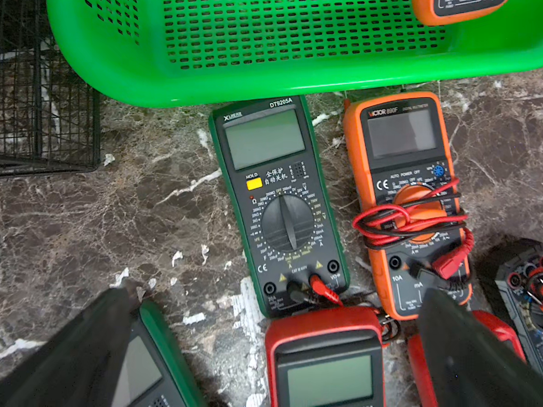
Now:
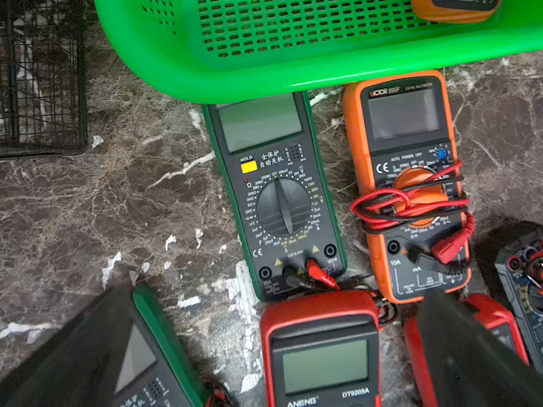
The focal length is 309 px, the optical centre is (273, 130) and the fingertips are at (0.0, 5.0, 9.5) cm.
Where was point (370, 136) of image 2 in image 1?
[370, 154]
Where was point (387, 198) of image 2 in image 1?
[387, 214]
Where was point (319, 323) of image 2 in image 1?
[323, 338]
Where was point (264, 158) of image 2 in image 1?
[269, 175]
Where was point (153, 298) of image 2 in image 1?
[159, 313]
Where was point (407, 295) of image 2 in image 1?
[410, 311]
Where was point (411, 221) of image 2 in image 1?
[411, 236]
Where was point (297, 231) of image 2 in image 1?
[301, 246]
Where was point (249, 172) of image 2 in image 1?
[255, 189]
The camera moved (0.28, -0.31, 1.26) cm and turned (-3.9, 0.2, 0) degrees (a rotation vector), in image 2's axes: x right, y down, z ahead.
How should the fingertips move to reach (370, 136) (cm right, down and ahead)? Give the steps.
Match in image 1: (370, 154)
Lens distortion: small
With the camera's turn undone = (370, 154) rotated by (3.9, -0.2, 0) degrees = (369, 133)
Shift in y = 133 − 136 = -3 px, too small to triangulate
Estimated depth ≈ 24.2 cm
Right of the camera = (x − centre x) × depth ÷ focal length = (370 − 273) × 24.2 ÷ 309 = 7.6 cm
Down from the camera = (y − centre y) × depth ÷ focal length = (136 − 130) × 24.2 ÷ 309 = 0.5 cm
From the fingertips = (right, down, depth) − fingertips = (7.6, 0.5, 24.2) − (0.0, 5.0, 9.5) = (7.6, -4.5, 14.7) cm
Between the fingers? no
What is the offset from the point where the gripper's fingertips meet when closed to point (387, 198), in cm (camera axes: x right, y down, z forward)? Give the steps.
Match in image 1: (387, 214)
Lens distortion: small
With the camera's turn undone = (387, 214) rotated by (3.9, -0.2, 0) degrees = (384, 192)
Shift in y = 192 − 198 = -6 px, too small to triangulate
Estimated depth ≈ 23.5 cm
Right of the camera ≈ 8.7 cm
Down from the camera ≈ 4.8 cm
From the fingertips = (right, down, depth) − fingertips = (8.7, 4.8, 23.5) − (0.0, 5.0, 9.5) = (8.7, -0.2, 14.0) cm
Between the fingers? no
